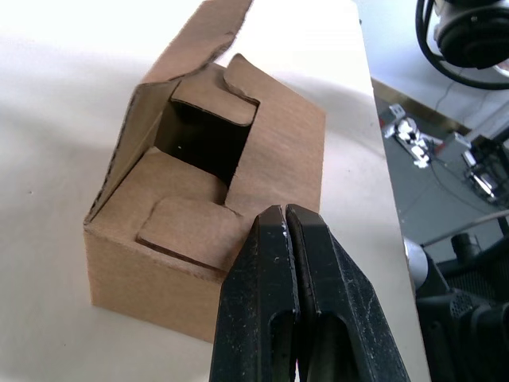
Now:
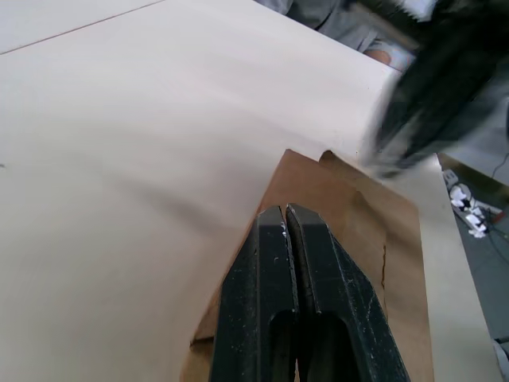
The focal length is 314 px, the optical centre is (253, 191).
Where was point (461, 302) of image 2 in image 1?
[379, 206]
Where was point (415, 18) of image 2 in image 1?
out of view
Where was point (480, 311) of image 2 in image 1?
[395, 213]
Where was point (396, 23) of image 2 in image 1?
out of view
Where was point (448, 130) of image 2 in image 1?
moved
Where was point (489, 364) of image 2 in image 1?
[395, 253]
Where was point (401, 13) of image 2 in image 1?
out of view
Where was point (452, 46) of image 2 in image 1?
out of view
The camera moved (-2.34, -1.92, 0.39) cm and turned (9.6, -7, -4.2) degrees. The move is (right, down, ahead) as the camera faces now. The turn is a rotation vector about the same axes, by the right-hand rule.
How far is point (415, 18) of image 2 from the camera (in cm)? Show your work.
Same point in image 1: out of view, so can't triangulate
Depth ≈ 11.8 cm
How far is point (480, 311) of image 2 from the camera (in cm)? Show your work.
Same point in image 1: (395, 213)
Lens distortion: too large to triangulate
Depth ≈ 21.2 cm
